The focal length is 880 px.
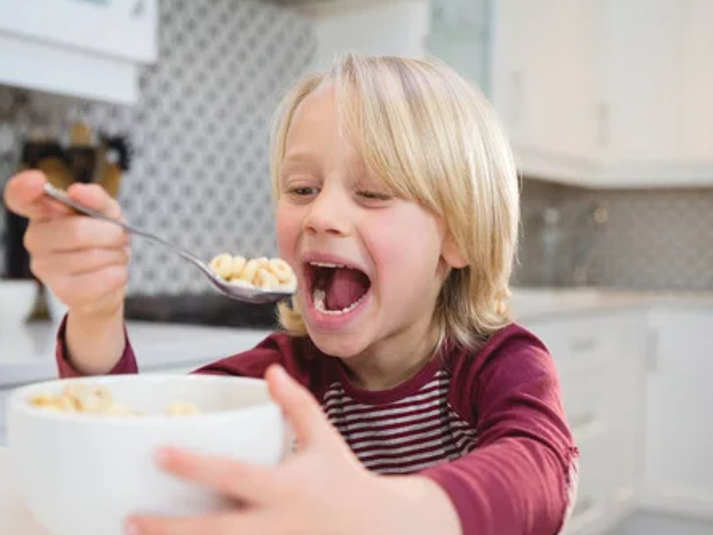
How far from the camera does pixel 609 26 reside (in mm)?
3553

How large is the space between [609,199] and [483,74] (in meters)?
1.27

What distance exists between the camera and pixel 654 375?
3071 mm

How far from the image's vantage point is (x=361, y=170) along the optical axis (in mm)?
881

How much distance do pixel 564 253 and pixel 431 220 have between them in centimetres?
302

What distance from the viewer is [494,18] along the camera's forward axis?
2.84m

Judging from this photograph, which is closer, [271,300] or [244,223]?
[271,300]

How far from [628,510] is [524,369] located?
2410 millimetres

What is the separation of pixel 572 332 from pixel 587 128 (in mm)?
1179

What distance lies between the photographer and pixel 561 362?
8.28 ft

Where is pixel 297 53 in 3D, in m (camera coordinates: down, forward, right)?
(-0.64, 2.66, -0.18)

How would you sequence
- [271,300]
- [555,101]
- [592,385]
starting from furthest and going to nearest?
1. [555,101]
2. [592,385]
3. [271,300]

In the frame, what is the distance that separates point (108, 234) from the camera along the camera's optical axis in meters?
0.66

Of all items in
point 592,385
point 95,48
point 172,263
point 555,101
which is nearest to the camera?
point 95,48

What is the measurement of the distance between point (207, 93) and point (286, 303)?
1.28 m

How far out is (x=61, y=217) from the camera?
644mm

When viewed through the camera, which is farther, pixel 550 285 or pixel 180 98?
pixel 550 285

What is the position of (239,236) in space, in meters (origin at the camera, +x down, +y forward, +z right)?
(-0.09, 2.49, -0.33)

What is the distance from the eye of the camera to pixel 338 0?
2.54 m

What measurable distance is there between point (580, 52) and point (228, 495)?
3291 millimetres

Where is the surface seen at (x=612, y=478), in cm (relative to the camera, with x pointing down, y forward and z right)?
(69, 286, 84)

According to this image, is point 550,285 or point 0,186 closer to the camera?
point 0,186

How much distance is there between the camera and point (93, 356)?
0.83 m
